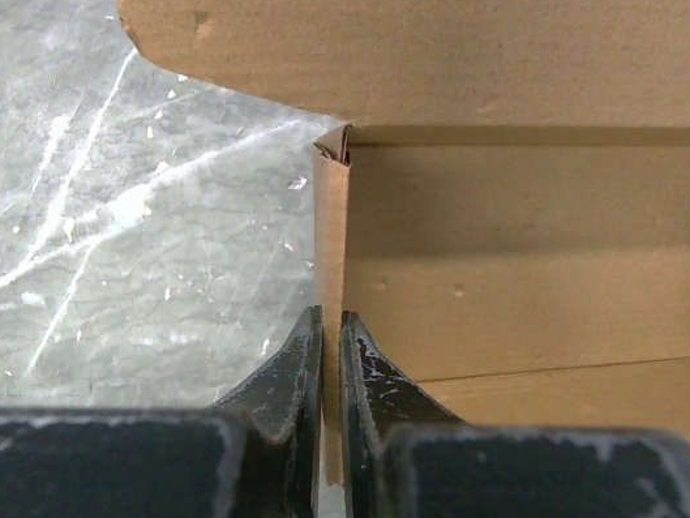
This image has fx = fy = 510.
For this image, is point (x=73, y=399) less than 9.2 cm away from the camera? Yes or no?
no
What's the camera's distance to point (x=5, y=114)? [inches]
roughly 8.2 in
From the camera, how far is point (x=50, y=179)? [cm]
roughly 21.0 cm
